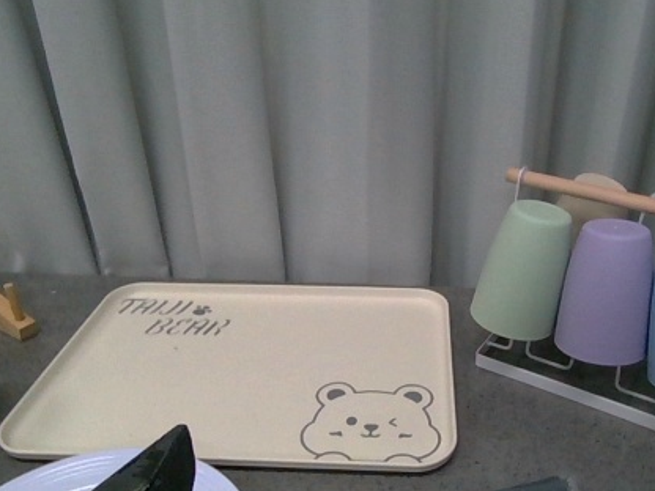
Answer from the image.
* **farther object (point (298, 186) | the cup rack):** Point (298, 186).
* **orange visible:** No.
